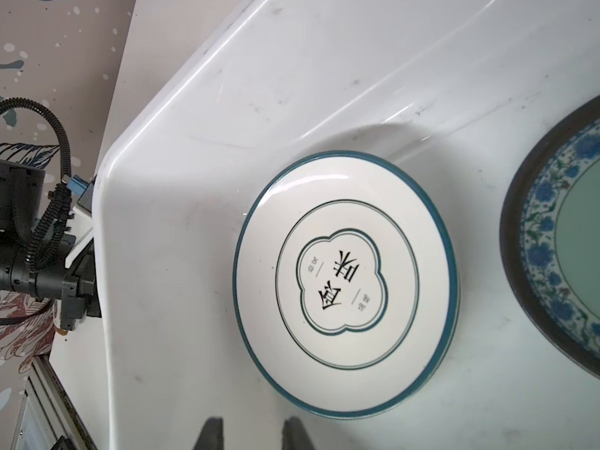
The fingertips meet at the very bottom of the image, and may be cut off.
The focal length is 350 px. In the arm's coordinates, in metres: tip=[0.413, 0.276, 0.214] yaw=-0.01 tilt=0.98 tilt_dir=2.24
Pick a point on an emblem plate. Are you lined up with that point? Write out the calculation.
Emblem plate: at (344, 285)
Where the gripper would land, going straight down: (430, 371)
Error right in the image ≈ -0.057 m
Error up in the image ≈ 0.051 m
Image right, in the arm's axes = (cos(yaw), sin(yaw)) = (cos(-0.01), sin(-0.01)) = (1.000, -0.010)
Image up, in the arm's axes = (-sin(yaw), cos(yaw)) = (0.010, 1.000)
Move = error right · image right + error up · image up = -0.057 · (1.000, -0.010) + 0.051 · (0.010, 1.000) = (-0.056, 0.052) m
New position = tip + move = (0.413, 0.276) + (-0.056, 0.052) = (0.357, 0.328) m
Length of the move = √((-0.056)² + 0.052²) = 0.076 m
Lined up (within 0.02 m)? 0.076 ≥ 0.02, so no
